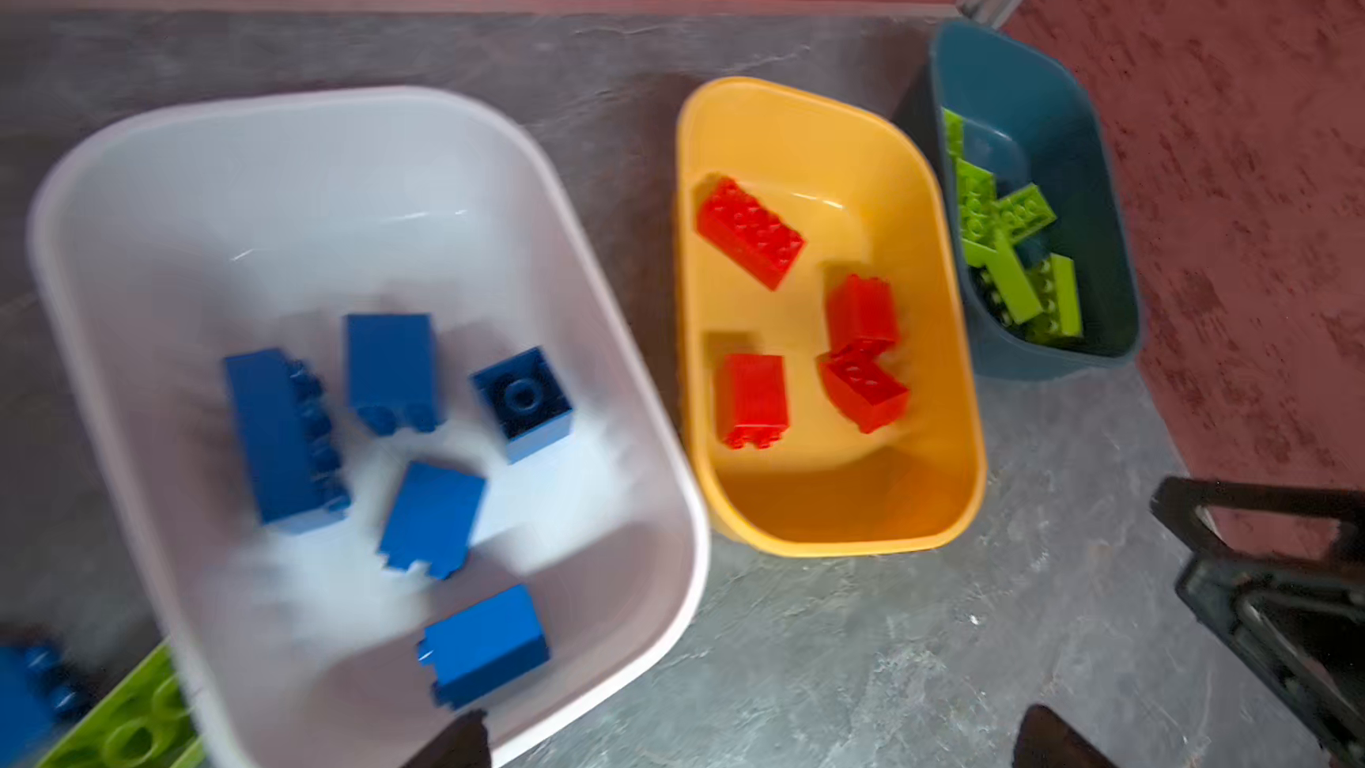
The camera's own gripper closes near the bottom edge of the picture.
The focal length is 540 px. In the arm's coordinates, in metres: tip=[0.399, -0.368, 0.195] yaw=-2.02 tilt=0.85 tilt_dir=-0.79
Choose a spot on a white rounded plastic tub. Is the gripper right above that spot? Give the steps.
White rounded plastic tub: at (396, 265)
Spot straight below the gripper: (635, 681)
Gap right in the picture ≈ -0.118 m
Gap up in the picture ≈ 0.175 m
Picture right, in the arm's axes = (cos(yaw), sin(yaw)) = (cos(-2.02), sin(-2.02)) = (-0.434, -0.901)
Picture up, in the arm's axes = (-sin(yaw), cos(yaw)) = (0.901, -0.434)
Move = gap right × picture right + gap up × picture up = -0.118 × (-0.434, -0.901) + 0.175 × (0.901, -0.434) = (0.209, 0.030) m
Goal = tip + move = (0.399, -0.368) + (0.209, 0.030) = (0.608, -0.338) m
Distance to move = √(0.209² + 0.030²) = 0.211 m
Lined up (within 0.02 m)? 0.211 ≥ 0.02, so no
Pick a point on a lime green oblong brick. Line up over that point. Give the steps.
Lime green oblong brick: at (123, 735)
Spot straight below the gripper: (635, 681)
Gap right in the picture ≈ -0.162 m
Gap up in the picture ≈ -0.014 m
Picture right, in the arm's axes = (cos(yaw), sin(yaw)) = (cos(-2.02), sin(-2.02)) = (-0.434, -0.901)
Picture up, in the arm's axes = (-sin(yaw), cos(yaw)) = (0.901, -0.434)
Move = gap right × picture right + gap up × picture up = -0.162 × (-0.434, -0.901) + (-0.014) × (0.901, -0.434) = (0.058, 0.152) m
Goal = tip + move = (0.399, -0.368) + (0.058, 0.152) = (0.457, -0.216) m
Distance to move = √(0.058² + 0.152²) = 0.163 m
Lined up to begin with (within 0.02 m)? 0.163 ≥ 0.02, so no
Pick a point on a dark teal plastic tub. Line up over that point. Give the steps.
Dark teal plastic tub: at (1102, 235)
Spot straight below the gripper: (635, 681)
Gap right in the picture ≈ 0.333 m
Gap up in the picture ≈ 0.277 m
Picture right, in the arm's axes = (cos(yaw), sin(yaw)) = (cos(-2.02), sin(-2.02)) = (-0.434, -0.901)
Picture up, in the arm's axes = (-sin(yaw), cos(yaw)) = (0.901, -0.434)
Move = gap right × picture right + gap up × picture up = 0.333 × (-0.434, -0.901) + 0.277 × (0.901, -0.434) = (0.105, -0.420) m
Goal = tip + move = (0.399, -0.368) + (0.105, -0.420) = (0.504, -0.788) m
Distance to move = √(0.105² + (-0.420)²) = 0.433 m
Lined up to begin with (within 0.02 m)? 0.433 ≥ 0.02, so no
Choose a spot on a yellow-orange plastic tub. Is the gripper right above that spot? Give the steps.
Yellow-orange plastic tub: at (821, 522)
Spot straight below the gripper: (635, 681)
Gap right in the picture ≈ 0.112 m
Gap up in the picture ≈ 0.071 m
Picture right, in the arm's axes = (cos(yaw), sin(yaw)) = (cos(-2.02), sin(-2.02)) = (-0.434, -0.901)
Picture up, in the arm's axes = (-sin(yaw), cos(yaw)) = (0.901, -0.434)
Move = gap right × picture right + gap up × picture up = 0.112 × (-0.434, -0.901) + 0.071 × (0.901, -0.434) = (0.015, -0.132) m
Goal = tip + move = (0.399, -0.368) + (0.015, -0.132) = (0.414, -0.500) m
Distance to move = √(0.015² + (-0.132)²) = 0.133 m
Lined up (within 0.02 m)? 0.133 ≥ 0.02, so no
